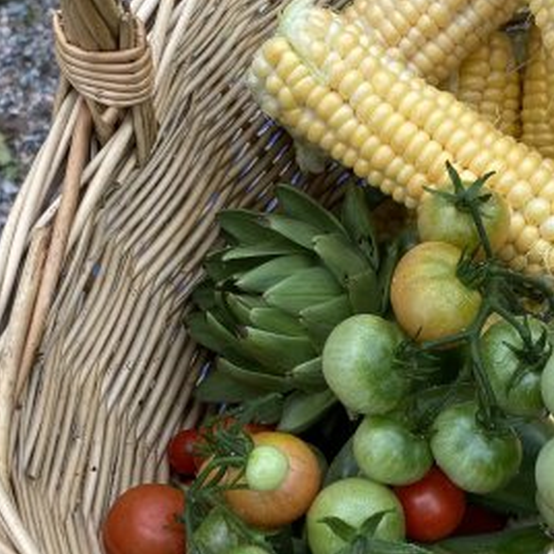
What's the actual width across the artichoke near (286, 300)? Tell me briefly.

9.0 cm or so.

